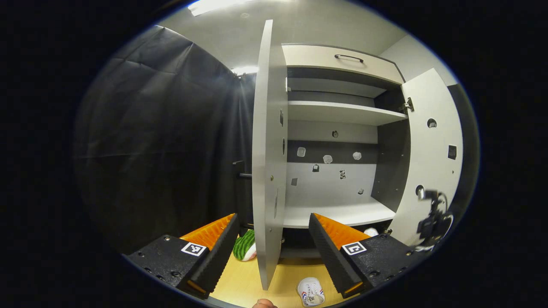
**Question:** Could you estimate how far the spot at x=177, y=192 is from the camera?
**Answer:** 54.8 cm

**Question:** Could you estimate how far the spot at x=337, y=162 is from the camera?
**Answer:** 57.8 cm

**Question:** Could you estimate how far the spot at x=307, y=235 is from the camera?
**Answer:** 52.1 cm

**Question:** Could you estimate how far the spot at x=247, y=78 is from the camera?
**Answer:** 104.9 cm

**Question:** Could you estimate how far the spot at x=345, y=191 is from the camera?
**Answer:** 57.9 cm

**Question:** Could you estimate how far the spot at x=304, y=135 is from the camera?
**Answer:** 58.7 cm

